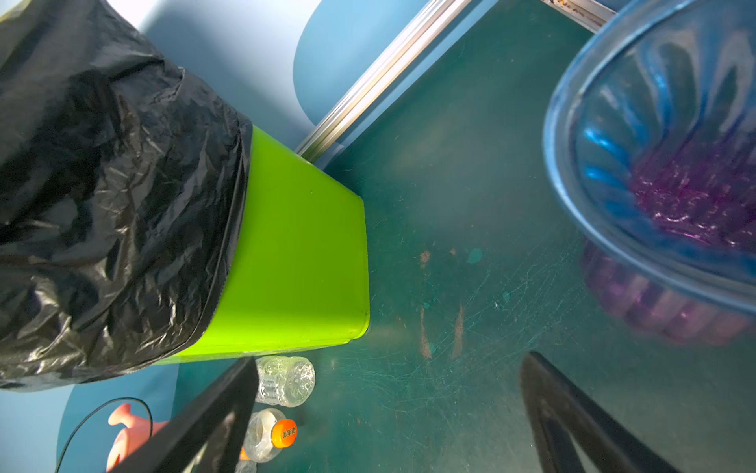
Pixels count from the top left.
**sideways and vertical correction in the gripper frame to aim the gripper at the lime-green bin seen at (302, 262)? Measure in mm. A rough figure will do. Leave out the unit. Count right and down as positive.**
(-89, 100)

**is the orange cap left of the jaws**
yes

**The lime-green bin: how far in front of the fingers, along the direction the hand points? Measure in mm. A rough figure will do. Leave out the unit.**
199

